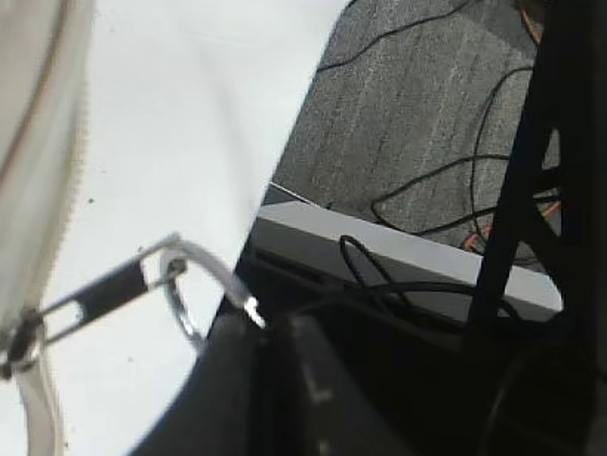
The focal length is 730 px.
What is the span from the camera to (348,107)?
1.080 metres

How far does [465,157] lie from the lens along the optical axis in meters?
1.185

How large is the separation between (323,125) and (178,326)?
824 mm

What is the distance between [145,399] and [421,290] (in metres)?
0.365

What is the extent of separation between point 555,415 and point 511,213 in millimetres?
105

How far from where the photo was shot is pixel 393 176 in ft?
3.665

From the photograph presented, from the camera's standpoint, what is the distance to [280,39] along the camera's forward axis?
0.279 metres

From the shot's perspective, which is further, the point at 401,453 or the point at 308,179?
the point at 308,179

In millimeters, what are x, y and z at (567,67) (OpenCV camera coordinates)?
(123, -75, 347)

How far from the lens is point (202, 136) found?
0.860 feet

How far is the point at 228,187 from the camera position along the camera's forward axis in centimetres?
26.6

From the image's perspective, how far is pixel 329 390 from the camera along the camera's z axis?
3.73 inches

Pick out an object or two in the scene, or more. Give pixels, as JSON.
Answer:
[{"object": "slider", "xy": [15, 342]}]

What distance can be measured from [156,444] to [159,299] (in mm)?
178

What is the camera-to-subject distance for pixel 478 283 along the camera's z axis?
1.494ft

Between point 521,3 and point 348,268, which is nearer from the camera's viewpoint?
point 348,268

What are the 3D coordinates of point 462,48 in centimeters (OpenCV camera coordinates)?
(25.8, -29.3, 119.0)

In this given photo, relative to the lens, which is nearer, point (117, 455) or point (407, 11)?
point (117, 455)
